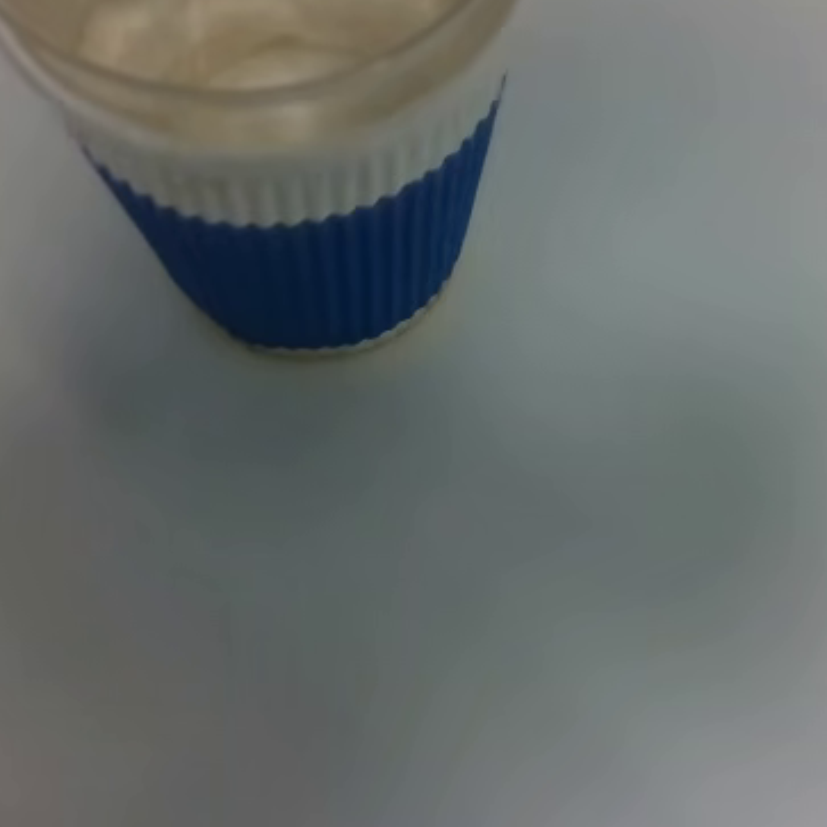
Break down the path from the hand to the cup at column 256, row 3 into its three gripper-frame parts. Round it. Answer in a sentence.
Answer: The cup at column 256, row 3 is 4 cm left, 4 cm up and 14 cm forward.
